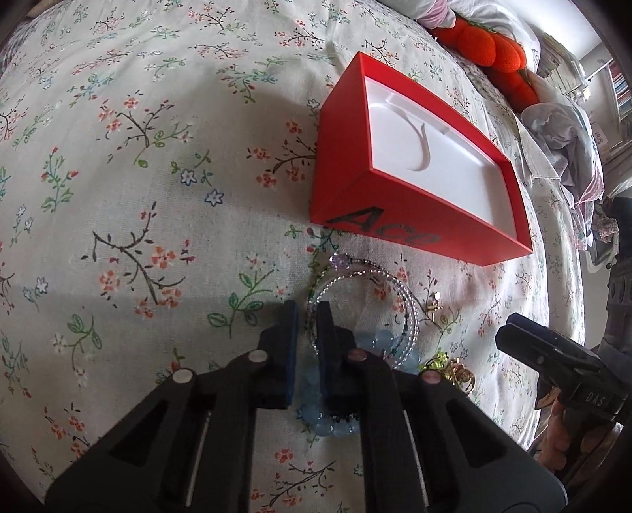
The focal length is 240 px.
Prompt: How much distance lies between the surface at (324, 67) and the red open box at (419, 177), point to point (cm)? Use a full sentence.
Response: The estimated distance from the red open box at (419, 177) to the surface at (324, 67) is 14.4 centimeters.

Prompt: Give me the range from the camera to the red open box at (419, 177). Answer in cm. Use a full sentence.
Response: In camera coordinates, the red open box at (419, 177) has a depth of 12.3 centimeters.

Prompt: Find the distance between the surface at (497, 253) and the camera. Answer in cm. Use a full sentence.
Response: The surface at (497, 253) has a depth from the camera of 14.3 centimeters.

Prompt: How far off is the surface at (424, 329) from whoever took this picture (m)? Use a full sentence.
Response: Relative to the camera, the surface at (424, 329) sits at a depth of 0.135 meters.

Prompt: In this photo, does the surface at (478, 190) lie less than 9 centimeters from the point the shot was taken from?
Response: No

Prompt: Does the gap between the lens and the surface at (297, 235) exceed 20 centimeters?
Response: No

